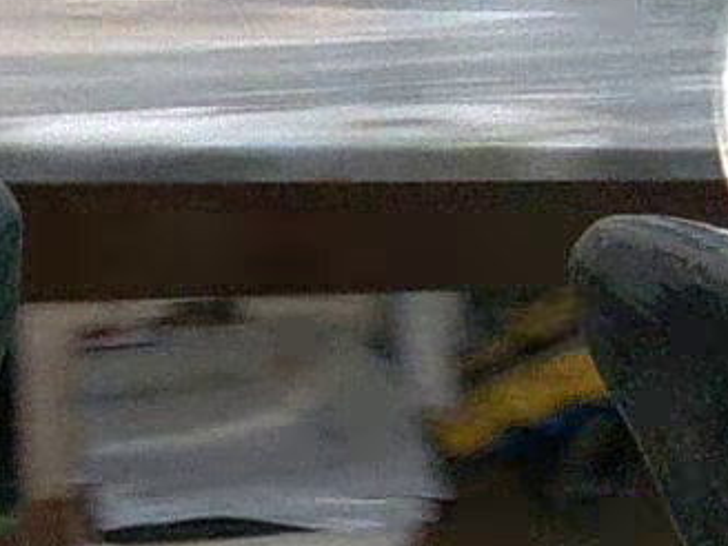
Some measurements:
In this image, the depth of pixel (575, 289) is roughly 0.110 metres.
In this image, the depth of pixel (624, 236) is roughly 0.100 metres.
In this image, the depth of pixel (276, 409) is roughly 0.837 metres.
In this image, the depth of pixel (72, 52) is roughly 0.323 metres.
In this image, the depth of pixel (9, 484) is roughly 0.944 metres.
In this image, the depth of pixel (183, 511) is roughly 0.752 metres.
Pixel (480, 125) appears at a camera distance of 0.334 metres.
